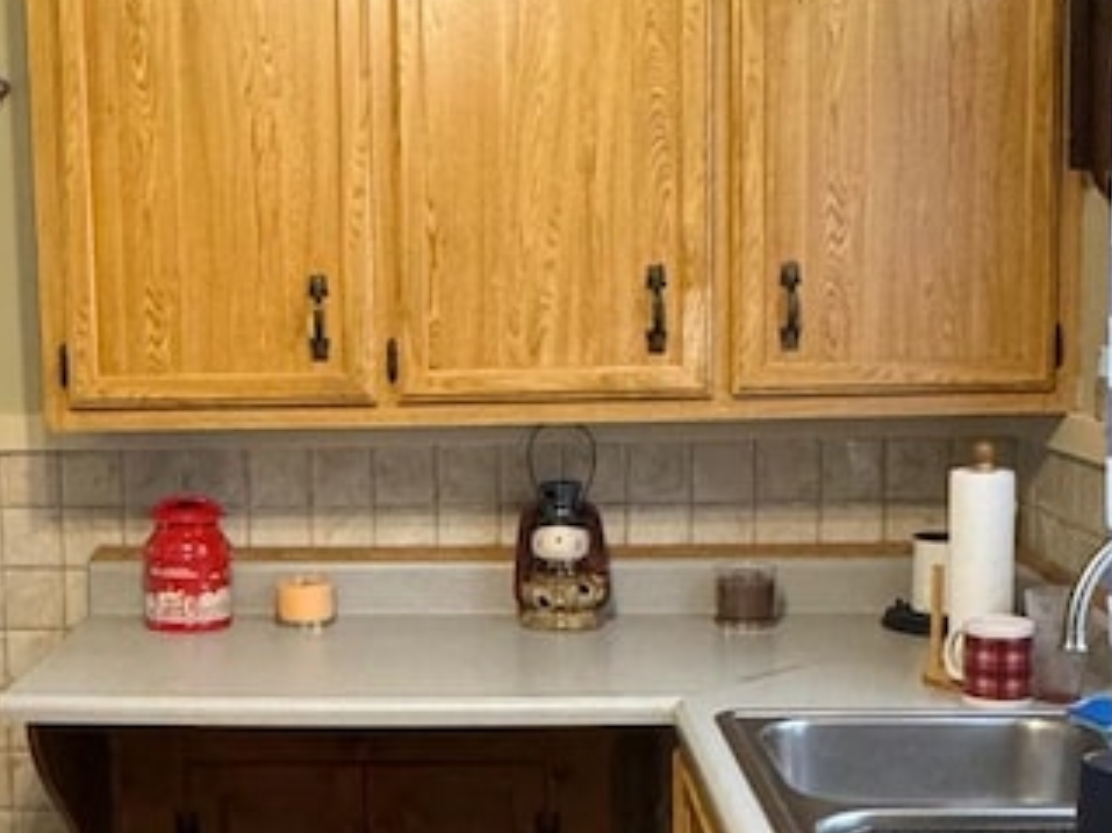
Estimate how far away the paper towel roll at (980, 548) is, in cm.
243.0
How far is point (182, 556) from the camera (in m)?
2.875
